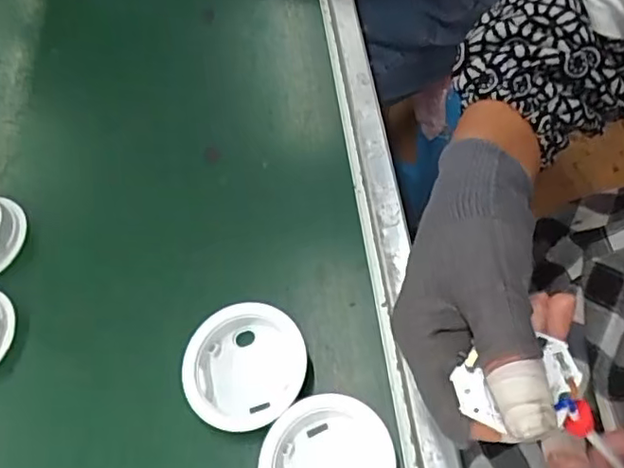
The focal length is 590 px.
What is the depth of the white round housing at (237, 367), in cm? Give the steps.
Edges: (244, 302), (244, 432)
Actual size ~ 7.9 cm
Apparent size = 432 - 302 = 130 px
Depth = focal length * actual size / apparent size = 590 * 7.9 / 130 = 35.9 cm
